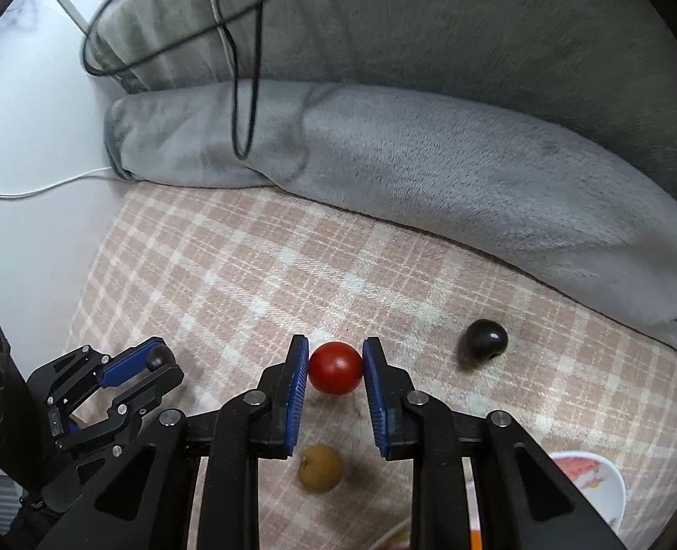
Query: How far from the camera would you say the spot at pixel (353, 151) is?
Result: The camera is 5.4 inches from the spot at pixel (353, 151).
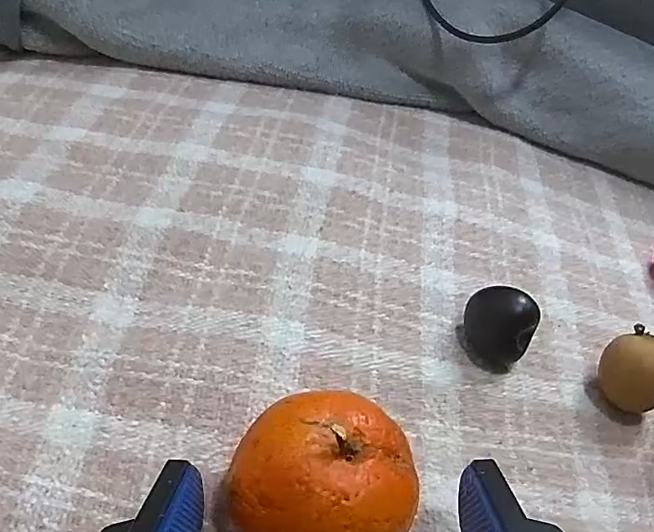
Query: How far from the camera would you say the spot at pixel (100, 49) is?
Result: The camera is 9.3 inches from the spot at pixel (100, 49).
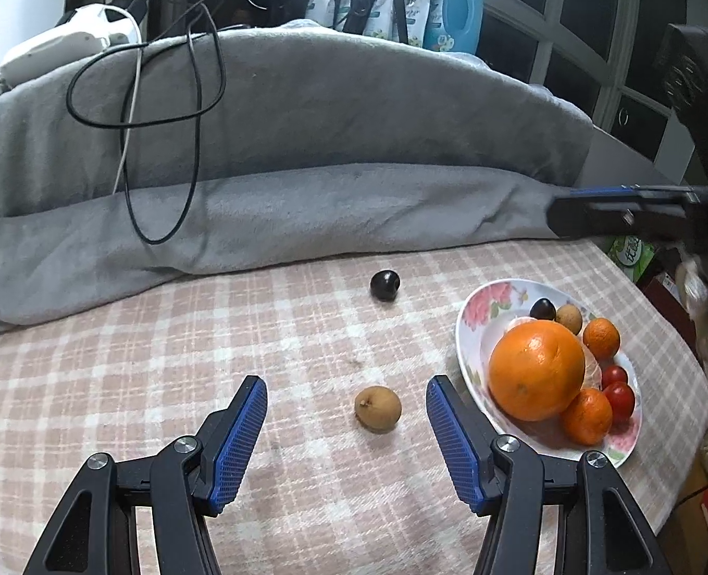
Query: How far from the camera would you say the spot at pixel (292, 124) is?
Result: The camera is 9.9 inches from the spot at pixel (292, 124).
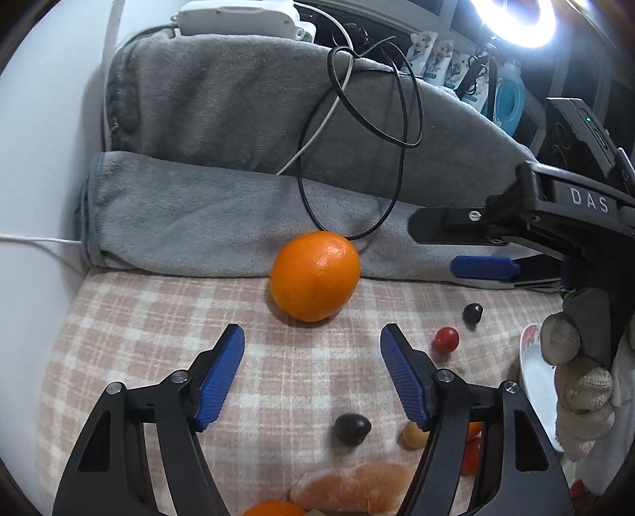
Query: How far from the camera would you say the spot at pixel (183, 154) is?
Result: The camera is 7.6 inches from the spot at pixel (183, 154).
